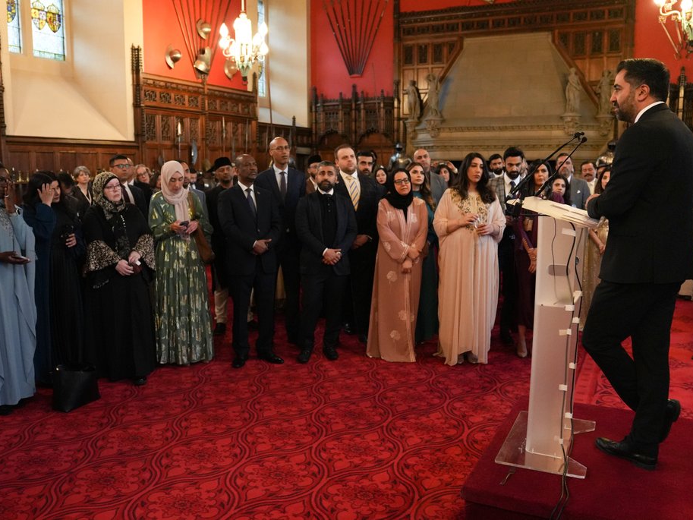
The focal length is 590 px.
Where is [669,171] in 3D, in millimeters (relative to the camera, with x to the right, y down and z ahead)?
(1220, -333, 2280)

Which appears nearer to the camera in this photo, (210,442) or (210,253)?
(210,442)

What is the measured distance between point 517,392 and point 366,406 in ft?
3.46

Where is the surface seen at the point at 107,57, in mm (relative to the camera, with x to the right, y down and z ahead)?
(-4158, -3523, 10129)

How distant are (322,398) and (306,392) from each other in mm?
171

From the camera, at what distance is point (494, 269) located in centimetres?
466

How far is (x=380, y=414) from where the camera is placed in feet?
12.1

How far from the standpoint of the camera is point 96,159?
32.3ft

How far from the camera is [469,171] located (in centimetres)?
458

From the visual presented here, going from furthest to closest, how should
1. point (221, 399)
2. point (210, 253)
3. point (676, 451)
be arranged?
point (210, 253)
point (221, 399)
point (676, 451)

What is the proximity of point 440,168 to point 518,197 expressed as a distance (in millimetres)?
4183

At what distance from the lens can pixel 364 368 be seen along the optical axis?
179 inches

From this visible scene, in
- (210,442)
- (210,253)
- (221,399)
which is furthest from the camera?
(210,253)

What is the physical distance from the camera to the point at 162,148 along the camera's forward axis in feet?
36.0

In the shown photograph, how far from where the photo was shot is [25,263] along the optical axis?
3.61 metres

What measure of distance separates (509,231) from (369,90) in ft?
31.6

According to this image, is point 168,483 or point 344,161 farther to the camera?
point 344,161

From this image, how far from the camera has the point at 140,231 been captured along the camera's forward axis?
167 inches

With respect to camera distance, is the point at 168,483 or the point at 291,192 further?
the point at 291,192

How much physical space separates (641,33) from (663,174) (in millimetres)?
11357

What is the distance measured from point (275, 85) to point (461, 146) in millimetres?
4974

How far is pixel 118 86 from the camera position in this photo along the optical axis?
1019 cm

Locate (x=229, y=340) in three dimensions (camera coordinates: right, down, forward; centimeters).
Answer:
(-106, 73, 531)
